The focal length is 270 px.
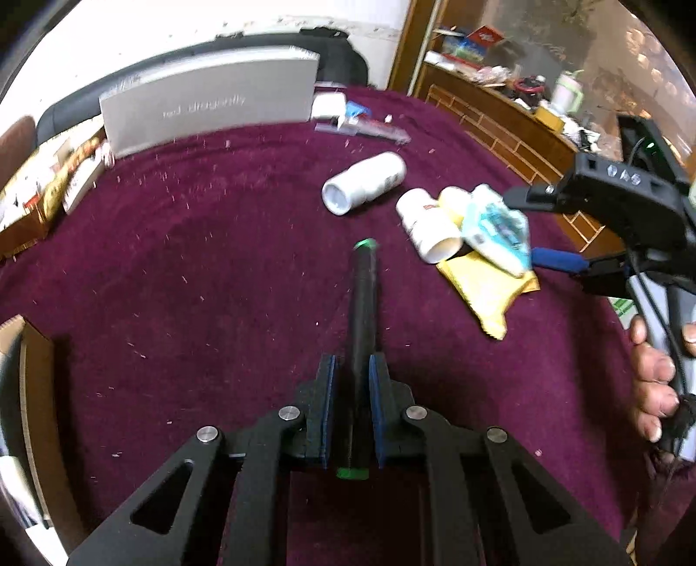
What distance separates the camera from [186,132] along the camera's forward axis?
24.5 centimetres

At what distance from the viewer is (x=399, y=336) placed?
162 mm

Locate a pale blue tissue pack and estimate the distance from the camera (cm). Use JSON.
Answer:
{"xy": [496, 230], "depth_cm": 16.8}

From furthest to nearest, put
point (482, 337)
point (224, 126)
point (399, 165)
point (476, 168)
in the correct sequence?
point (476, 168) > point (224, 126) > point (399, 165) > point (482, 337)

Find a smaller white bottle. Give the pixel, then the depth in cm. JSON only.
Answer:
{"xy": [429, 230], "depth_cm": 17.9}

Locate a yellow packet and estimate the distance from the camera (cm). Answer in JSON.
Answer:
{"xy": [486, 291], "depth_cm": 16.8}

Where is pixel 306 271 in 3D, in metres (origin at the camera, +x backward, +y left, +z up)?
(-0.176, 0.028, 0.015)

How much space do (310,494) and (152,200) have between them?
0.863 feet

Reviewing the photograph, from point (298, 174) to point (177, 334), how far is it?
0.589ft

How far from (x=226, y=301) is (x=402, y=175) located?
183 mm

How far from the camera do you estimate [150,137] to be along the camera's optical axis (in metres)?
0.221

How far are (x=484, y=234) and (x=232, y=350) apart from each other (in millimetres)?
175

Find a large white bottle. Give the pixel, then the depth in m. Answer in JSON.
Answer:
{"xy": [365, 183], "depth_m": 0.200}

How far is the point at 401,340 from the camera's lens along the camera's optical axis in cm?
16.0

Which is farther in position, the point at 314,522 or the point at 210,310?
the point at 210,310

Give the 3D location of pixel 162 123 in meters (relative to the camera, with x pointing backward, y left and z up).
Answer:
(-0.216, 0.230, 0.209)

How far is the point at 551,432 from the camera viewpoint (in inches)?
5.36

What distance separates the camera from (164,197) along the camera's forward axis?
0.193 m

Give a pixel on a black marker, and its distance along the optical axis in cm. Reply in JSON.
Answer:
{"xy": [363, 304], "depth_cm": 14.9}

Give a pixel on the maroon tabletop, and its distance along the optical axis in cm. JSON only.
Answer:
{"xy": [195, 261], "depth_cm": 16.4}

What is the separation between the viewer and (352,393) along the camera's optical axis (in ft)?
0.369

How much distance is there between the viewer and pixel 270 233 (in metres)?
0.189

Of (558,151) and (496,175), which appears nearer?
(496,175)
